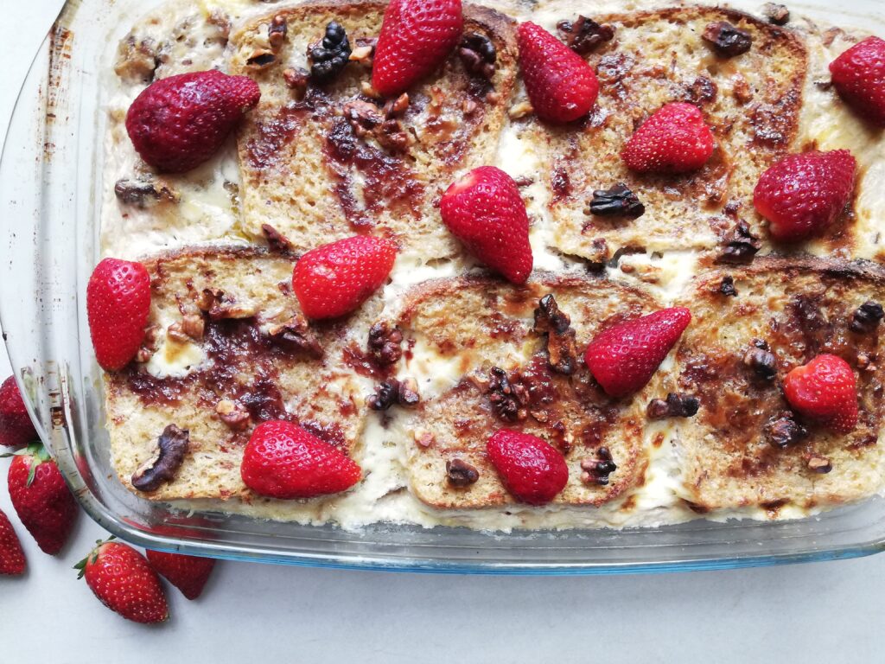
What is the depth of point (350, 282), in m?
0.252
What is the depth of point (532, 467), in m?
0.240
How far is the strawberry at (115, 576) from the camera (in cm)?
28.2
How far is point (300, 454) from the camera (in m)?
0.238
